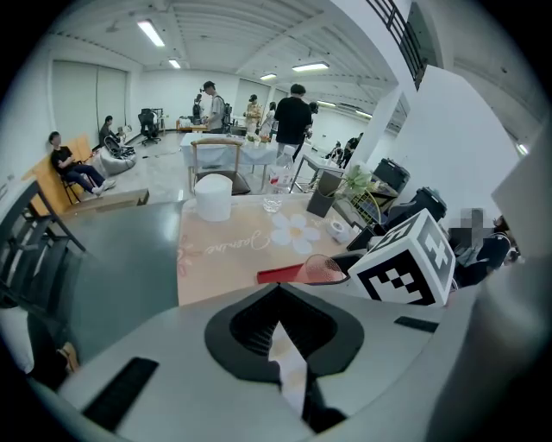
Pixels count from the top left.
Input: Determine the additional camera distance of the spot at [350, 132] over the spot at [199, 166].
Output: 255cm
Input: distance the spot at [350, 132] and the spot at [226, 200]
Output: 579cm
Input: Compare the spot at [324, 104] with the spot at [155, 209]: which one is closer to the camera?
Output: the spot at [155, 209]
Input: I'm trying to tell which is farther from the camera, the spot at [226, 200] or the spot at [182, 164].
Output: the spot at [182, 164]
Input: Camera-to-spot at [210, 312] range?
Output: 6cm
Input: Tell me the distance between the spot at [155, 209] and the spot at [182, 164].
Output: 154cm
